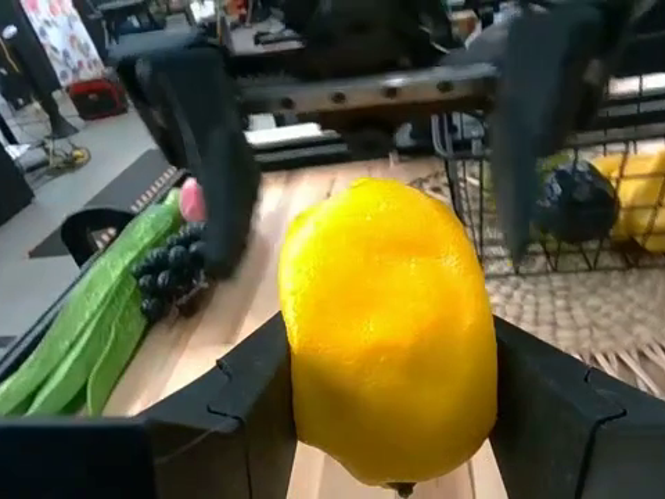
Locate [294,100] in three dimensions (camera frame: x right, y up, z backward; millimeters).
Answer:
(-13, 53, -160)

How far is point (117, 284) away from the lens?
0.399 meters

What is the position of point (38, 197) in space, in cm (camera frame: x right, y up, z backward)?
(-205.9, 36.4, -322.5)

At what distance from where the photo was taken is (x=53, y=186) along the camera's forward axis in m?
3.353

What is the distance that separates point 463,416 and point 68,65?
19.277 ft

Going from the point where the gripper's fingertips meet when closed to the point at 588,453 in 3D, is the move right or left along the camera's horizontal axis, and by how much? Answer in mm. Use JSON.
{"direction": "right", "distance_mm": 19}

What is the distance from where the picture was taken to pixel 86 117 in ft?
15.317

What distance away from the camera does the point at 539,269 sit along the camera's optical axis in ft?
1.165

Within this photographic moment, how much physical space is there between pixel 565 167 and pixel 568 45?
0.217 metres

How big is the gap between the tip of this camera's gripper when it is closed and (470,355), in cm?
3.1

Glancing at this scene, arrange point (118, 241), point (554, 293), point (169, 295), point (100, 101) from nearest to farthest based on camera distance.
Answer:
point (554, 293) < point (169, 295) < point (118, 241) < point (100, 101)

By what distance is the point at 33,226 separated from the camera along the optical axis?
283.1 cm

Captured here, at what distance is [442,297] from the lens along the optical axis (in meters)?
0.082

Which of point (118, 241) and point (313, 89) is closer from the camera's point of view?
point (313, 89)

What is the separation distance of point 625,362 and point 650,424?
0.265 meters

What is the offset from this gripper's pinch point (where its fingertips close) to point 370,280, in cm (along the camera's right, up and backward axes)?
(-0.8, 1.4, 2.4)

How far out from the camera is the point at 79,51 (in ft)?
16.381

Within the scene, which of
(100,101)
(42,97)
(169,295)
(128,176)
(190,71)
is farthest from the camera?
(100,101)

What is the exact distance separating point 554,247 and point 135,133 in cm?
424.6

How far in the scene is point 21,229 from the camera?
283.1 cm

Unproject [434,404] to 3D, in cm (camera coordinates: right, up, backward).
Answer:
(1.8, -2.7, -7.7)

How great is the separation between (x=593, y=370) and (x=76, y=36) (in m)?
6.092

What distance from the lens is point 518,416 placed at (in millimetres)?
77

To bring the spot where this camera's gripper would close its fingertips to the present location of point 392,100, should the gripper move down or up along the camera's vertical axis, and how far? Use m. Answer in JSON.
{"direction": "up", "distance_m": 0.073}

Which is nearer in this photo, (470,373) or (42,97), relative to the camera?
(470,373)

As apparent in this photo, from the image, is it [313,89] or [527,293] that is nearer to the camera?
[313,89]
